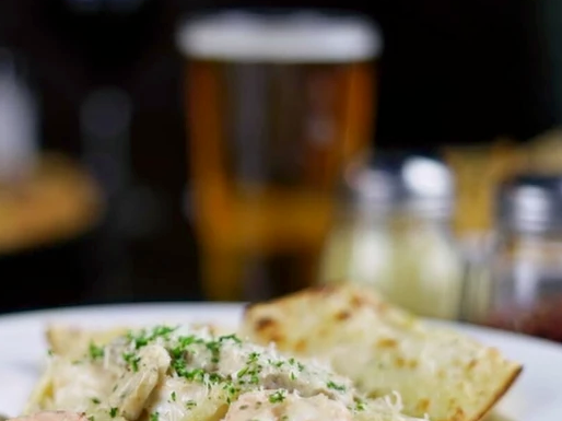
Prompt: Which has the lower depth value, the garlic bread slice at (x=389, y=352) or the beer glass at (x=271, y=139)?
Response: The garlic bread slice

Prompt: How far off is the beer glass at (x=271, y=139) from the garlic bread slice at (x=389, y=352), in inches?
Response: 14.6 in

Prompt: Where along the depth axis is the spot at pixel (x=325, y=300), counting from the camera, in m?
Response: 0.675 m

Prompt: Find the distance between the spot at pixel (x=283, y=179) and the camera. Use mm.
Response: 1014 mm

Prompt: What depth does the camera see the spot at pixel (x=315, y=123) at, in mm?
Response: 999 mm

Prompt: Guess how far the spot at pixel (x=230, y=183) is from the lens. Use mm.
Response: 1018 mm

